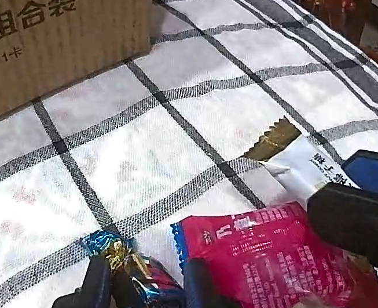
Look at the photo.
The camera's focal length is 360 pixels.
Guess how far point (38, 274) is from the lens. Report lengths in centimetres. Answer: 12.6
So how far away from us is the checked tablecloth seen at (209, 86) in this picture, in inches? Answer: 7.9
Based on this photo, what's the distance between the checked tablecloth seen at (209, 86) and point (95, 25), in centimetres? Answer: 7.2
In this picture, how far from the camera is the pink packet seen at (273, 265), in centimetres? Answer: 11.1
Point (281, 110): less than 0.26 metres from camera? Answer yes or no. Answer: Yes
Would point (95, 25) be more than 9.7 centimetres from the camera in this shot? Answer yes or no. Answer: Yes
